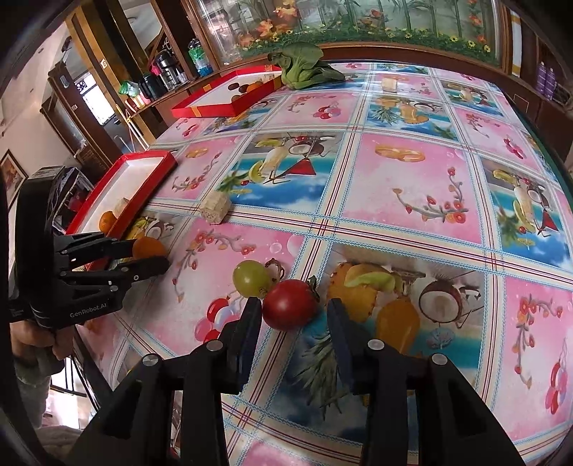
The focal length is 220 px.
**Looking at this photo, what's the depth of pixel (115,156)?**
Approximately 2.496 m

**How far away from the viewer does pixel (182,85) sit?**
Approximately 1.133 m

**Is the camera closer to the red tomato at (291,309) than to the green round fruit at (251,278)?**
Yes

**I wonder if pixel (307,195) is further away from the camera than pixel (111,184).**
No

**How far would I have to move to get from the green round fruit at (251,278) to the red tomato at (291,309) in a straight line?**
Approximately 0.039 m

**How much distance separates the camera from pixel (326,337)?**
Approximately 0.127 m

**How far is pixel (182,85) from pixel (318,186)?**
Approximately 1.683 m

